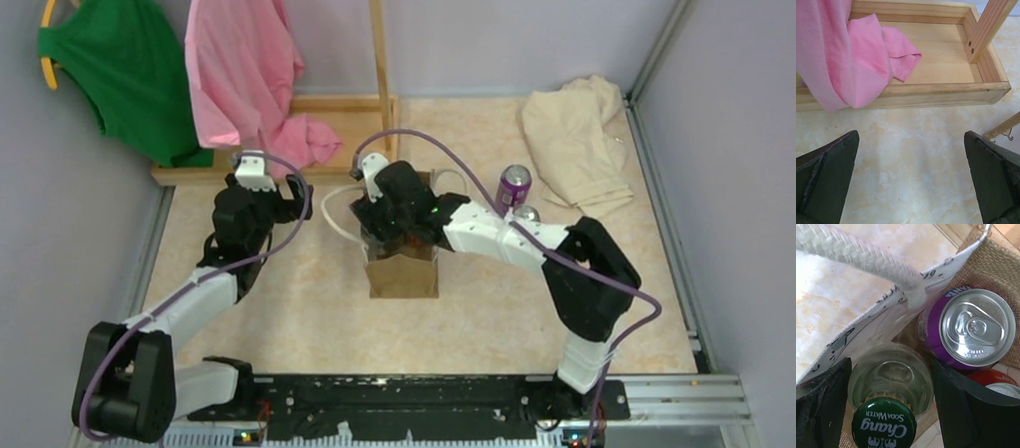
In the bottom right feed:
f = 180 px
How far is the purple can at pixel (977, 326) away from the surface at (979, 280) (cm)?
That's roughly 3.1cm.
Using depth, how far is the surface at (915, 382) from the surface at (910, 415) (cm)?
Around 3.0cm.
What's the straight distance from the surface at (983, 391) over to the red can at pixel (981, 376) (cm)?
It's about 5.7cm.
